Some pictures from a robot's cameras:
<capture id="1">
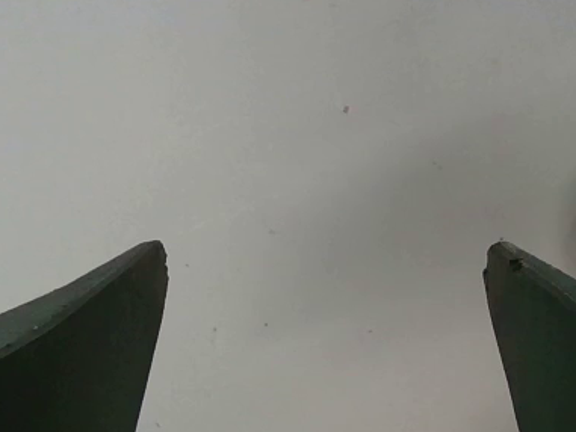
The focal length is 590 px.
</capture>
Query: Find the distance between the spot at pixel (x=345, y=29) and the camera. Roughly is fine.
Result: Around 0.32 m
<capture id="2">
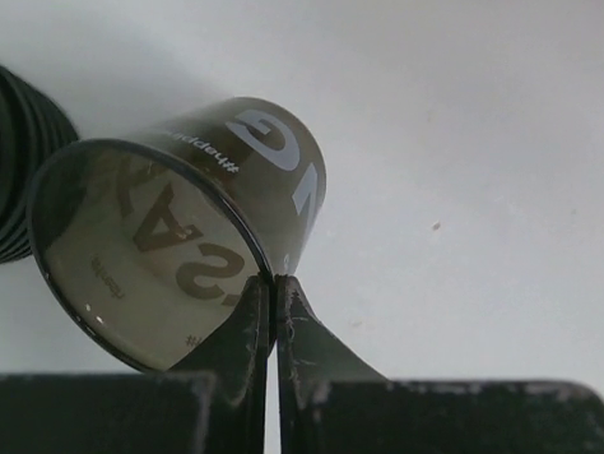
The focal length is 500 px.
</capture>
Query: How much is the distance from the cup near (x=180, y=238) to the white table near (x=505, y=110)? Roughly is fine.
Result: Around 0.19 m
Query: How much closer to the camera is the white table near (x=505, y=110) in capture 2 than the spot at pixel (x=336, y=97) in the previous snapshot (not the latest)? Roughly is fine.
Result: 0.05 m
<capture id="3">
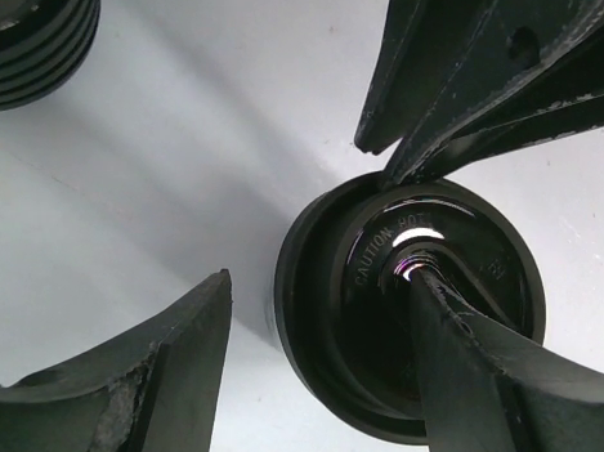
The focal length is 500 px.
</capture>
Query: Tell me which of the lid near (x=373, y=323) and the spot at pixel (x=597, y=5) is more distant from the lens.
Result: The lid near (x=373, y=323)
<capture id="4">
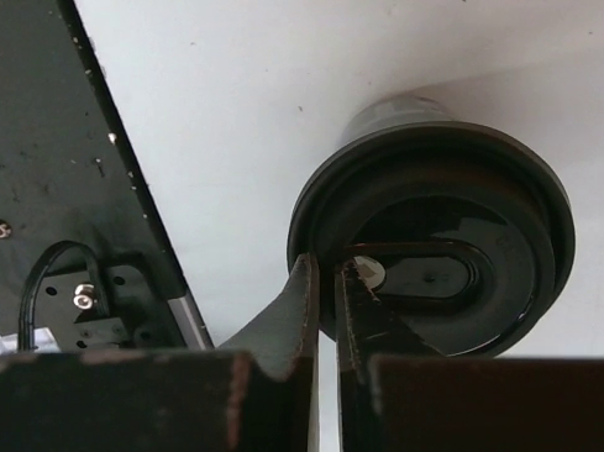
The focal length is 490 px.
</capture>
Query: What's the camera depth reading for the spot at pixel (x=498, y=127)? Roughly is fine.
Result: Around 0.22 m
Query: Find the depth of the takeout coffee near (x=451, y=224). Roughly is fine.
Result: Around 0.14 m
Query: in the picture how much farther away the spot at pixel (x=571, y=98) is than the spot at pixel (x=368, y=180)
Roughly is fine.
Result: Around 0.07 m
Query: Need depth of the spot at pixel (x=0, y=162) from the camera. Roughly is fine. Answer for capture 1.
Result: Around 0.34 m
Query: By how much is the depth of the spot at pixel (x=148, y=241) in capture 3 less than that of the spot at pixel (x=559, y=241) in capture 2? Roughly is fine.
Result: 0.06 m
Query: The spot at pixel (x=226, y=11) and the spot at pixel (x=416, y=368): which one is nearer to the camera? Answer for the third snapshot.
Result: The spot at pixel (x=416, y=368)
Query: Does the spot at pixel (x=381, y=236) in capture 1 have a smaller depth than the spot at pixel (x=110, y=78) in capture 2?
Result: No
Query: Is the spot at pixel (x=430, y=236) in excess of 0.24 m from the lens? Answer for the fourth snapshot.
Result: No
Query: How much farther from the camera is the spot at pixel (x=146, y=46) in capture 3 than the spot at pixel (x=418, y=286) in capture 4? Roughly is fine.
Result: 0.06 m
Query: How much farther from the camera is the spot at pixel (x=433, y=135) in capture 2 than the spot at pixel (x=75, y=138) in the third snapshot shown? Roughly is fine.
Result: 0.06 m
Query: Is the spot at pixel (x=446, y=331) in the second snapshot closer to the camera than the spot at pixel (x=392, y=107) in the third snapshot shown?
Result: No
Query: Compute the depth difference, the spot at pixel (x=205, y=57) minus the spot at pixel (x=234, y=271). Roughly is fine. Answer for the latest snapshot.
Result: Around -0.06 m
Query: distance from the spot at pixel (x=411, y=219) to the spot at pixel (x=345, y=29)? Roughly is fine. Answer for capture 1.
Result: Around 0.11 m
